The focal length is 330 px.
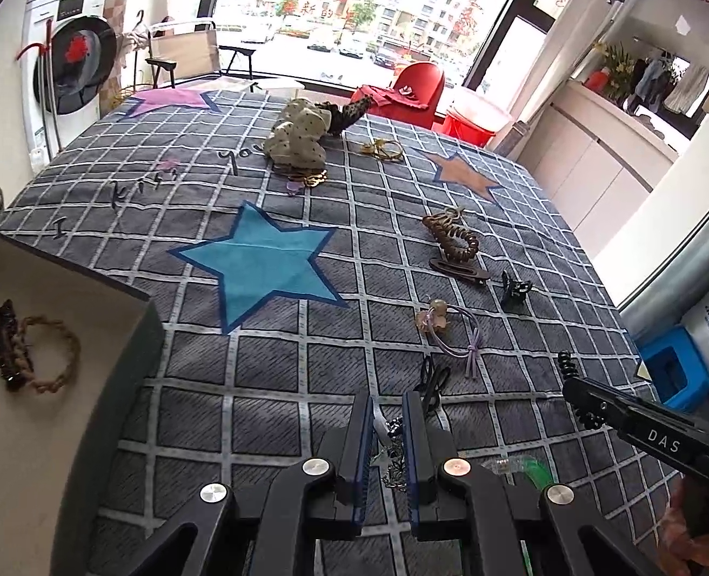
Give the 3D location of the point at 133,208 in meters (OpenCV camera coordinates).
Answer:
(-0.198, -0.074, 0.245)

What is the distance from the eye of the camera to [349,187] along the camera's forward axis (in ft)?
1.120

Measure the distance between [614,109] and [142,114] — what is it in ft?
6.375

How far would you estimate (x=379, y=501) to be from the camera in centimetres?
15.1

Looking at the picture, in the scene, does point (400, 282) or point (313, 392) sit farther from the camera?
point (400, 282)

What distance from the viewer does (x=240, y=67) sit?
1443 mm

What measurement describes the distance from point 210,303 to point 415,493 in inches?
7.14

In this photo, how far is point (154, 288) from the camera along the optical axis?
20.2 cm

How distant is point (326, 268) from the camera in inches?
9.99

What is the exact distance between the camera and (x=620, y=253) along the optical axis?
1052mm

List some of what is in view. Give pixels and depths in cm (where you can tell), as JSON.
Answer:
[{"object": "star charm", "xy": [384, 456], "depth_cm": 16.9}, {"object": "dark clip", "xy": [8, 343]}, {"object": "braided band", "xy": [57, 353]}, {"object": "cloth", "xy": [255, 412], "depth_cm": 16.9}, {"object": "black hairpin", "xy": [431, 380], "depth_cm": 21.0}, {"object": "blue stool", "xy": [670, 369], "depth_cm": 79.2}]

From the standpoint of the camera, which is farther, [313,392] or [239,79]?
[239,79]

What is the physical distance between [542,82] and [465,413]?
88.29 inches

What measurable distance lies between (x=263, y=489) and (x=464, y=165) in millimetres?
519

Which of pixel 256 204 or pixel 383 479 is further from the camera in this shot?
pixel 256 204

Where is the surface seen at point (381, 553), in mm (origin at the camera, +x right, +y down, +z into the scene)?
(10, 135, 131)

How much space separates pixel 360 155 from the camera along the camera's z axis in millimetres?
399

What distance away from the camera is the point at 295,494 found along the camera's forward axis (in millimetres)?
64
